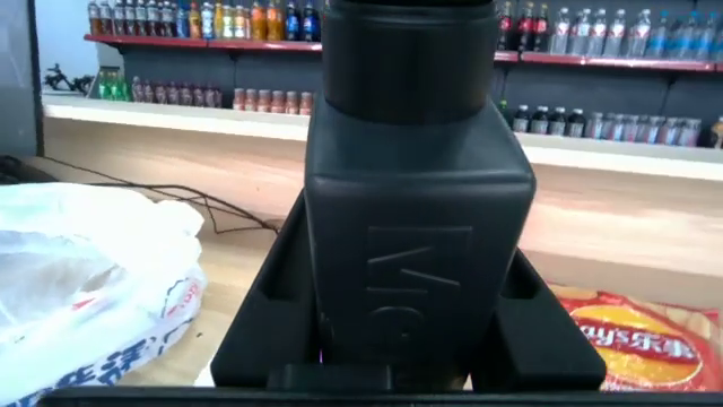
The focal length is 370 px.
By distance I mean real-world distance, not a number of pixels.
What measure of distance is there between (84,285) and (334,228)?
18.77 inches

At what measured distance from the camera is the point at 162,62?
80.02 inches

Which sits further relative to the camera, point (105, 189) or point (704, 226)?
point (704, 226)

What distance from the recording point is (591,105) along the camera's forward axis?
1.755m

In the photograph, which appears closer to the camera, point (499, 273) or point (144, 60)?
point (499, 273)

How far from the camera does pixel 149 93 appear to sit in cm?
198.7

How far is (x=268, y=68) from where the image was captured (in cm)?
194.6

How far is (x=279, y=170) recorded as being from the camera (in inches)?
24.83

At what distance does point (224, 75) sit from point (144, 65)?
476mm

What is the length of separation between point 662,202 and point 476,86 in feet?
1.969

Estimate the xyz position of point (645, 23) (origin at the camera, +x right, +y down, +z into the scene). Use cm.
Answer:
(136.8, -86.3, 174.0)

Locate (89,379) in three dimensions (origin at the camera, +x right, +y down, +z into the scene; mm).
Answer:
(-191, 124, 264)

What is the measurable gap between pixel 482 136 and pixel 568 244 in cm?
58.8

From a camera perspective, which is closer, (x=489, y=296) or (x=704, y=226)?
(x=489, y=296)

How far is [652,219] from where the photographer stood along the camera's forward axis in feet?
1.701

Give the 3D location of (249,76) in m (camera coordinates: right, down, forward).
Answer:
(-0.580, -0.687, 1.978)

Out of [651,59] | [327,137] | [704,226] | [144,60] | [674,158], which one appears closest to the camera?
[327,137]

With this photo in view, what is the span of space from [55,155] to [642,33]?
7.479ft

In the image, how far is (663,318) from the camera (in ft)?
0.930

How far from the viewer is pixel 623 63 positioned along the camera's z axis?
1.663 meters

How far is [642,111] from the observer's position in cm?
171.9

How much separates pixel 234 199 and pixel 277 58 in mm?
1472

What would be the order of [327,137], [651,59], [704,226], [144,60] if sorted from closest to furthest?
1. [327,137]
2. [704,226]
3. [651,59]
4. [144,60]
